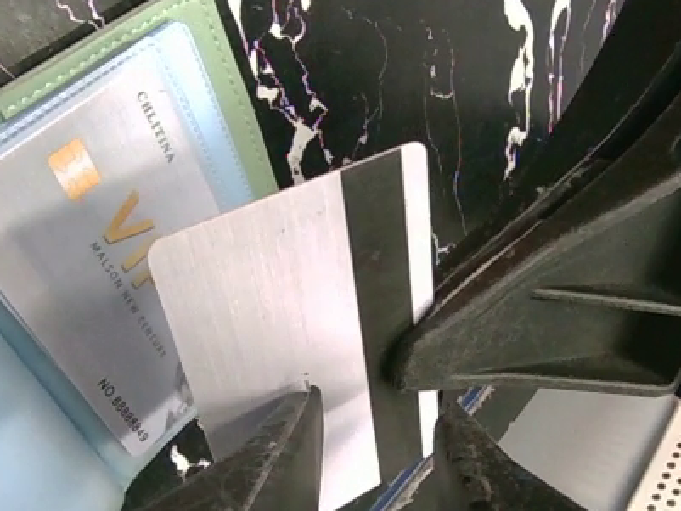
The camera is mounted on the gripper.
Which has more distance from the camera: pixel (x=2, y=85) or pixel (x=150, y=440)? pixel (x=150, y=440)
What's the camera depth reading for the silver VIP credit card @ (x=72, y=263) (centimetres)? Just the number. 16.3
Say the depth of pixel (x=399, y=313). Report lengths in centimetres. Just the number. 15.1
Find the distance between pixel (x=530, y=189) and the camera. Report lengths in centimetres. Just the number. 16.7
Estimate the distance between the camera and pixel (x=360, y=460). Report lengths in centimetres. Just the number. 16.6
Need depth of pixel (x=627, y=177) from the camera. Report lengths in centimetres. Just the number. 15.8
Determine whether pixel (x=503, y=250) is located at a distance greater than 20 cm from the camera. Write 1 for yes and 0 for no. 0
